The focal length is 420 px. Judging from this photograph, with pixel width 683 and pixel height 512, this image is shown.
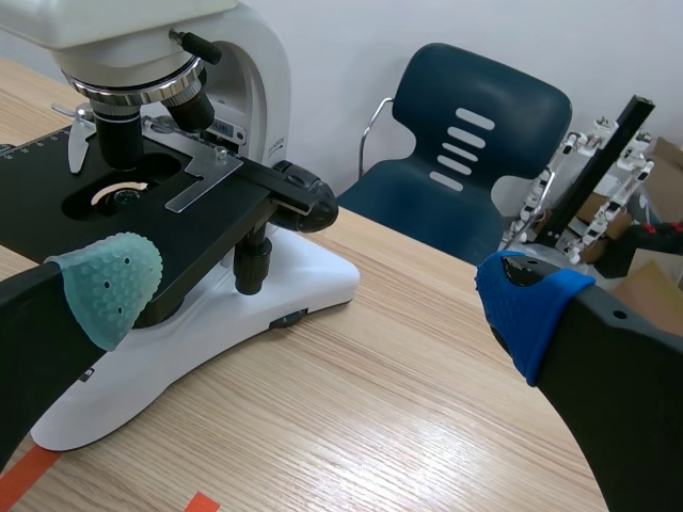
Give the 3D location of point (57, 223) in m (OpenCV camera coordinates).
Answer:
(-0.147, -0.015, 0.208)

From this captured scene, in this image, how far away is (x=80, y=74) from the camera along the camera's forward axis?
0.585ft

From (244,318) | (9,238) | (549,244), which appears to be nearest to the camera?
(9,238)

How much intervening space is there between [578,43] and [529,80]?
0.463 m

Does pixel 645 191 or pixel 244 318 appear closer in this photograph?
pixel 244 318

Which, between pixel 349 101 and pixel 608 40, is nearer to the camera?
pixel 349 101

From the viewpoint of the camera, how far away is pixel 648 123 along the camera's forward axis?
5.698 feet

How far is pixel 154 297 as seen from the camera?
0.190 m

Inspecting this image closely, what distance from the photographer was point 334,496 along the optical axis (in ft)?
1.029

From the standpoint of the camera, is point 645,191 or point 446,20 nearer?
point 446,20

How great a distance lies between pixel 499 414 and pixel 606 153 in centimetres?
144.4

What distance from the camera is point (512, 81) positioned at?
3.531 feet

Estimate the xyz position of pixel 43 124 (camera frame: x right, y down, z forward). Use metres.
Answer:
(-0.412, -0.175, 0.556)

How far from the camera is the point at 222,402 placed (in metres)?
0.345

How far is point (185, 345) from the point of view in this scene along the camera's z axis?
1.033ft

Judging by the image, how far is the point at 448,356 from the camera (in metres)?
0.436

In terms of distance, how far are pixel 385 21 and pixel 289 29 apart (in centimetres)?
26.2

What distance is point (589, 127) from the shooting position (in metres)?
1.635

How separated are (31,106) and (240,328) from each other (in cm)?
49.8

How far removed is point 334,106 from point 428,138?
0.968ft

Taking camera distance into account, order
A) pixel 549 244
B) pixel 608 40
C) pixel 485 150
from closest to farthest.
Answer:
pixel 485 150 → pixel 608 40 → pixel 549 244

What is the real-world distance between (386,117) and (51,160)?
1110mm

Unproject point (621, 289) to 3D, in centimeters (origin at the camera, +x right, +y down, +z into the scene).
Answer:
(109.5, 14.3, 165.3)
